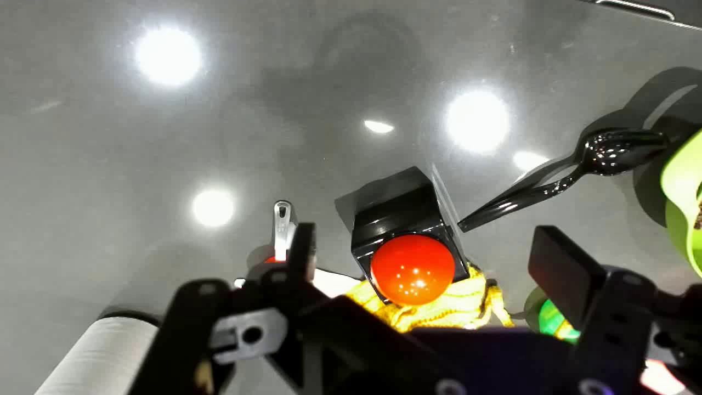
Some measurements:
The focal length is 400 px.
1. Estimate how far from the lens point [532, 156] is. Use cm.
46
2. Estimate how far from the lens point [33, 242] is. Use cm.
58
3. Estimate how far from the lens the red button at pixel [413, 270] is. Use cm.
42
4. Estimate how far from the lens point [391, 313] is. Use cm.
51
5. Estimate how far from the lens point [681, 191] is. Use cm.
37
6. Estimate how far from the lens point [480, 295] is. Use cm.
54
